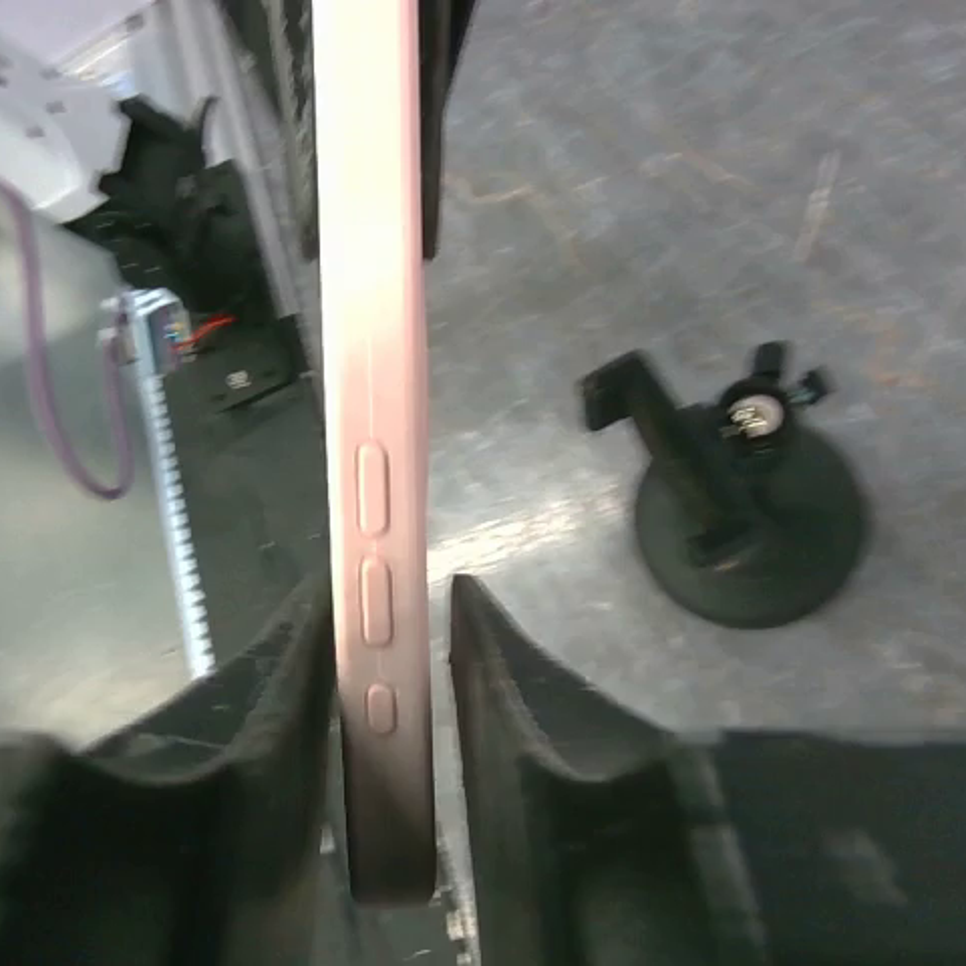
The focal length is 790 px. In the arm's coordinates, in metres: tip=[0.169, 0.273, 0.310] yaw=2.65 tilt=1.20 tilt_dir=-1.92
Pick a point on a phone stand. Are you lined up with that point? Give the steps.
Phone stand: pixel (751, 504)
Going straight down, the gripper lands at: (594, 684)
Error right in the picture ≈ 0.073 m
Error up in the picture ≈ 0.039 m
Picture right, in the arm's axes = (cos(yaw), sin(yaw)) = (cos(2.65), sin(2.65)) = (-0.882, 0.472)
Picture up, in the arm's axes = (-sin(yaw), cos(yaw)) = (-0.472, -0.882)
Move = error right × picture right + error up × picture up = 0.073 × (-0.882, 0.472) + 0.039 × (-0.472, -0.882) = (-0.083, 0.000) m
Goal = tip + move = (0.169, 0.273) + (-0.083, 0.000) = (0.086, 0.273) m
Distance to move = √((-0.083)² + 0.000²) = 0.083 m
Lined up (within 0.02 m)? 0.083 ≥ 0.02, so no
